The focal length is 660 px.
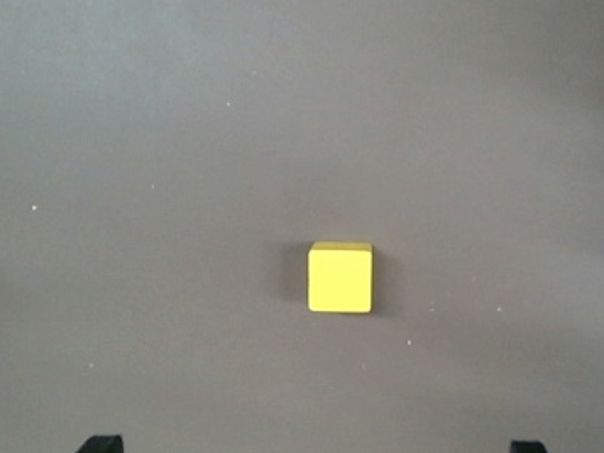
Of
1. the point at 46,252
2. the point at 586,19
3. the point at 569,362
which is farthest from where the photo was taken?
the point at 46,252

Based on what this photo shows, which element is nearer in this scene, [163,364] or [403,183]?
[403,183]

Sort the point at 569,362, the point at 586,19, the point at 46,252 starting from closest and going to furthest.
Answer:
the point at 586,19 → the point at 569,362 → the point at 46,252

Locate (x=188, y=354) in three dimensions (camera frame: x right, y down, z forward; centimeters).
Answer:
(-9.8, 11.1, 58.4)

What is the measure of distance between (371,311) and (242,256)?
12.0 cm

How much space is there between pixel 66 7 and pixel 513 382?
1.625 ft

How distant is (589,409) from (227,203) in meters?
0.363

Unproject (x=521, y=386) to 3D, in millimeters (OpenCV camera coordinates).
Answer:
(192, 140, 557)

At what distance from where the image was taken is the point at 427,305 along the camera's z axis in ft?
1.830

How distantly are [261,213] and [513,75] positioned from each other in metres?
0.241

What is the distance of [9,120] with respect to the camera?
577 millimetres

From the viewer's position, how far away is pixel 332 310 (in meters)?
0.517

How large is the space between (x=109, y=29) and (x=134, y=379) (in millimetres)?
301

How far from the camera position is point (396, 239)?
55.4 cm

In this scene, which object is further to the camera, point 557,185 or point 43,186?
point 43,186

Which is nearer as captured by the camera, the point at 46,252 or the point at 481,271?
the point at 481,271

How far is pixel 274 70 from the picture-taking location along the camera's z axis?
549 millimetres

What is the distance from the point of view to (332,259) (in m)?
0.512

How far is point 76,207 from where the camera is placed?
579 millimetres

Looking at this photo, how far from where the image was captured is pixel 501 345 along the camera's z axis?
1.820ft

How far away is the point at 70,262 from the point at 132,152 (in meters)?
0.111

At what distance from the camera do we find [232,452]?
59.1 cm

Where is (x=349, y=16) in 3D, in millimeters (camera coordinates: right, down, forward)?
(39, -174, 537)
